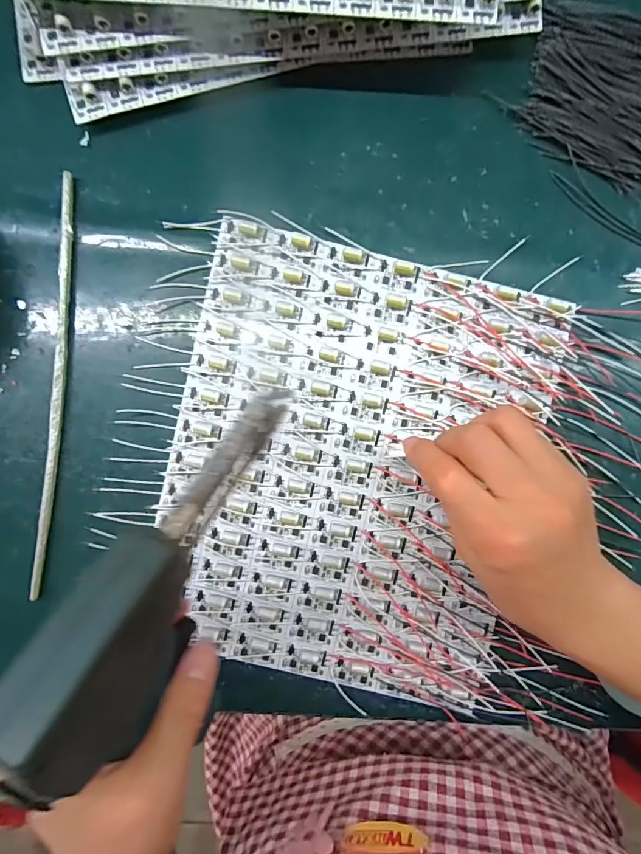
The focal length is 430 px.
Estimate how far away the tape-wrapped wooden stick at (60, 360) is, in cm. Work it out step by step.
Opposite edges: (73, 176), (41, 593)
Real size ≈ 28.1 cm
Size in the image = √((73 - 41)² + (593 - 176)²) = 418 px
Distance = focal length · real size / size in the image = 430 · 28.1 / 418 = 28.9 cm
